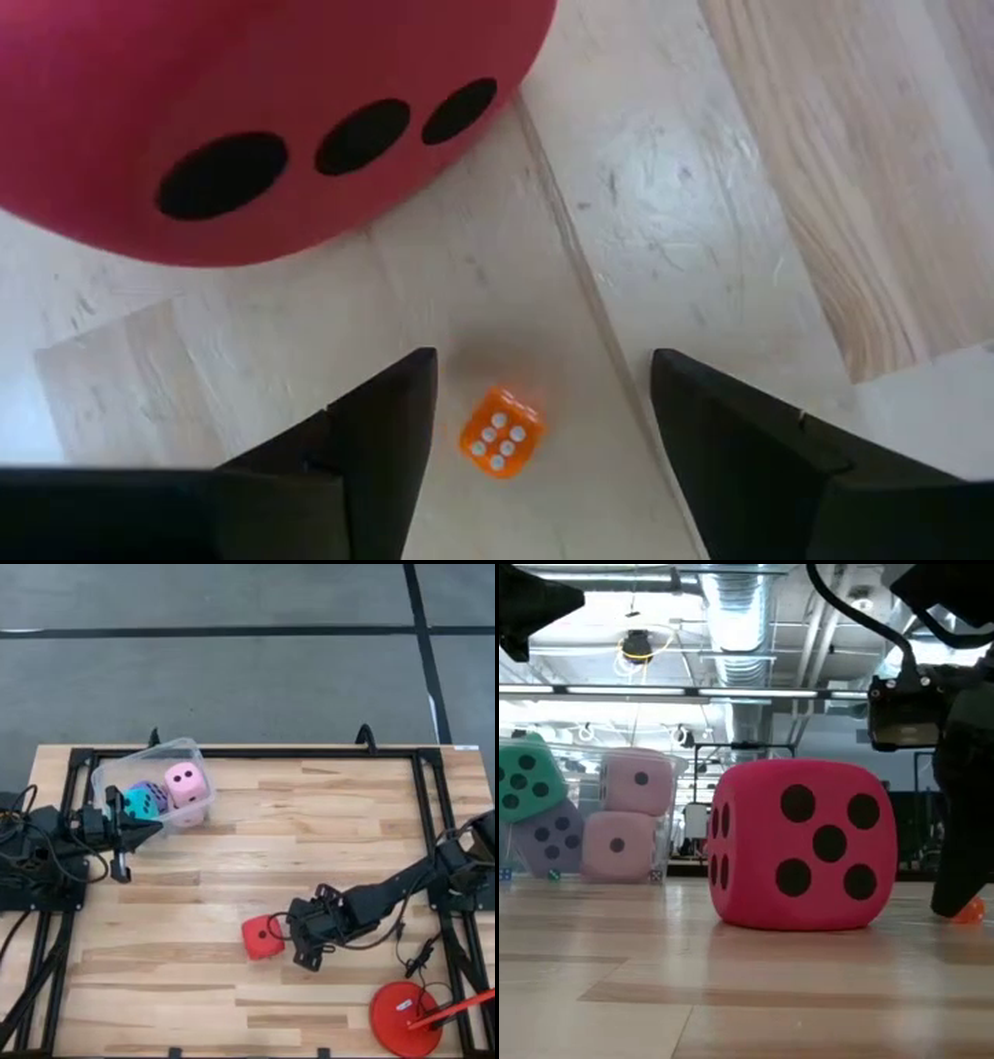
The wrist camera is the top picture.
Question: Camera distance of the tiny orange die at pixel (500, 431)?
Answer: 10.9 centimetres

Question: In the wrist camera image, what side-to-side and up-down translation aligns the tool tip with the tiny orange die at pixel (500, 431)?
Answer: Left: 1.0 centimetres; down: 1.3 centimetres

